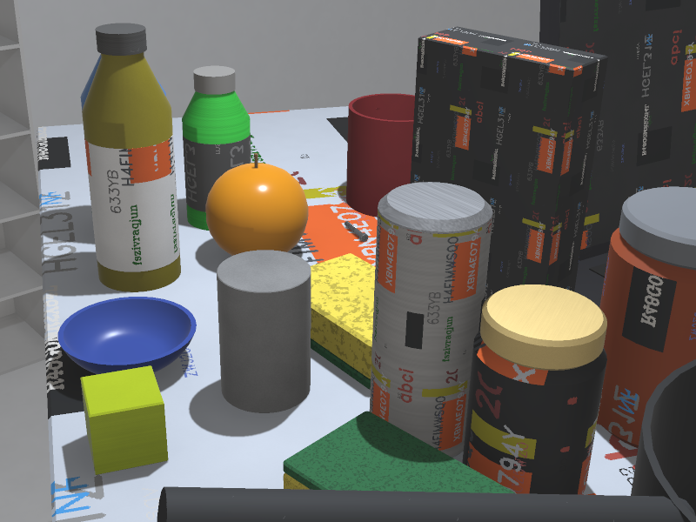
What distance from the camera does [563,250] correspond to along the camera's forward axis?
0.54 metres

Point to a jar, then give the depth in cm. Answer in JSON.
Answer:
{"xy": [536, 389], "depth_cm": 41.6}

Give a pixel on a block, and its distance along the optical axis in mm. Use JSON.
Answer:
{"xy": [124, 419], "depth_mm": 462}

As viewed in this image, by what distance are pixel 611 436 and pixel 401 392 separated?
125 mm

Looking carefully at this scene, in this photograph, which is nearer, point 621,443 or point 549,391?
point 549,391

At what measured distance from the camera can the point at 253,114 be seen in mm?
988

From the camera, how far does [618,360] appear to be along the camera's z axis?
486 millimetres

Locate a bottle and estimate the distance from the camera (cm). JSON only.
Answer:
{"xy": [212, 137], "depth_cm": 69.7}

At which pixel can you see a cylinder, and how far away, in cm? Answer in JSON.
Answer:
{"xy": [264, 330], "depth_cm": 49.7}

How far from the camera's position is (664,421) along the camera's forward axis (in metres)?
0.39

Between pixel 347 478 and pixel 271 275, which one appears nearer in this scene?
pixel 347 478

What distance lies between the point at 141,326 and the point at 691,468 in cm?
32.3

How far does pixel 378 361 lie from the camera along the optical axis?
0.47 m

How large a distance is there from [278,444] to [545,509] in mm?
219

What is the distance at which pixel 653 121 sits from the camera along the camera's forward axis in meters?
0.67

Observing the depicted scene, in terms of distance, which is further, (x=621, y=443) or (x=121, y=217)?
(x=121, y=217)

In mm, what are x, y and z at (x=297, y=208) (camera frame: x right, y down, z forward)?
(-35, -36, 660)

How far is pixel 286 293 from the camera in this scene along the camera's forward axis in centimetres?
49.2

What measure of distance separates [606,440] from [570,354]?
11.7cm

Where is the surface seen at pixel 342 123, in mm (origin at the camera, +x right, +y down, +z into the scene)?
(-6, -138, 970)

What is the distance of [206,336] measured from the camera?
0.59 metres
